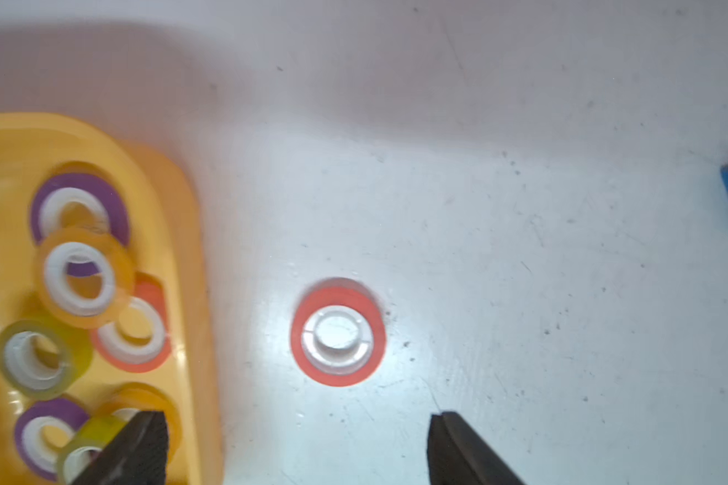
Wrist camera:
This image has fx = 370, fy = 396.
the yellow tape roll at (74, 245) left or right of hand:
left
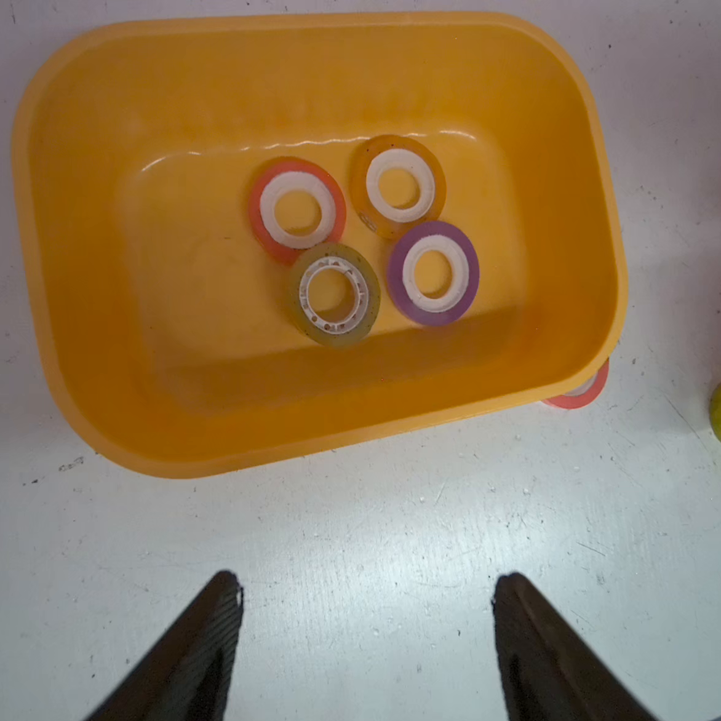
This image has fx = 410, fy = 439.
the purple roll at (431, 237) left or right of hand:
right
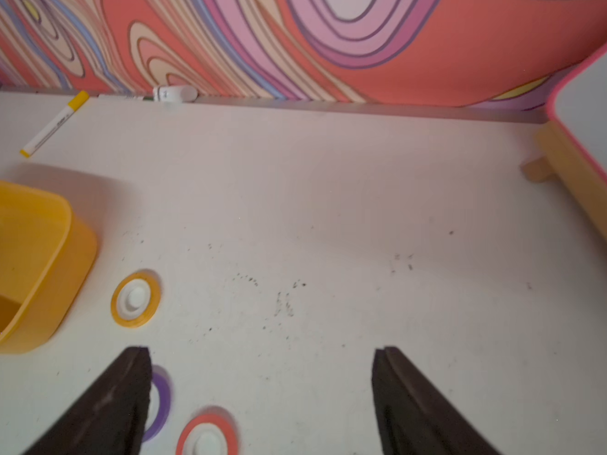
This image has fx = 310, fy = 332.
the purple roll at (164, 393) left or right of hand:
left
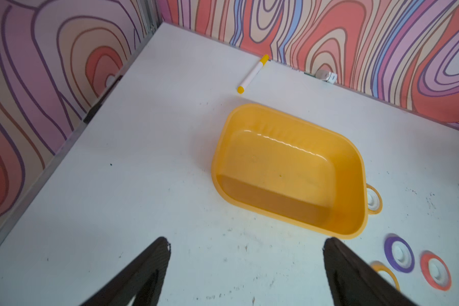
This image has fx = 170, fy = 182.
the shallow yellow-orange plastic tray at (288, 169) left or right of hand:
right
